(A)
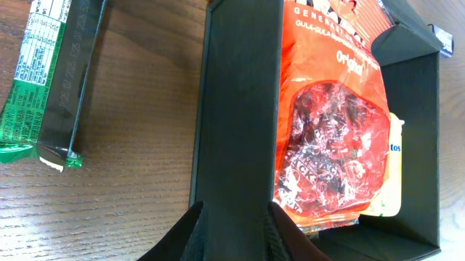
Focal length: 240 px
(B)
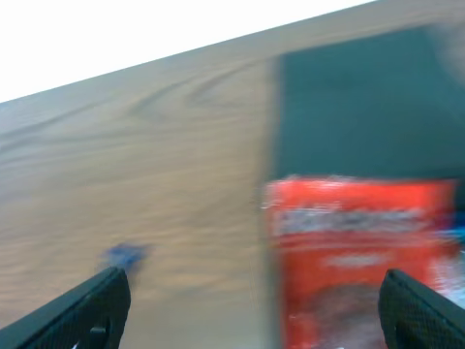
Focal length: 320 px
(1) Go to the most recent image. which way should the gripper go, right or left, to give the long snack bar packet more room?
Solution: Left.
